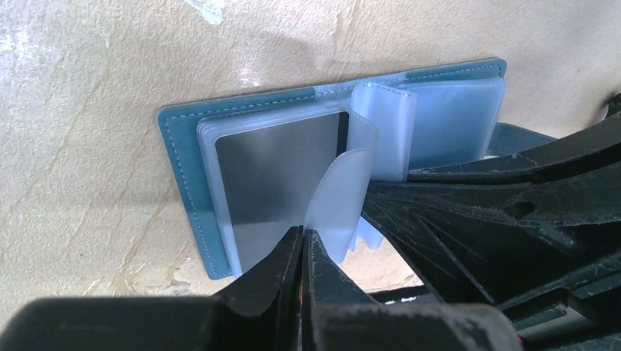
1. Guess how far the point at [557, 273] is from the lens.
105 mm.
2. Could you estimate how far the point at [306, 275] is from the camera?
93 mm.
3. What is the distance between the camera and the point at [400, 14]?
126 mm.
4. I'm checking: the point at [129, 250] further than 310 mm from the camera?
No.
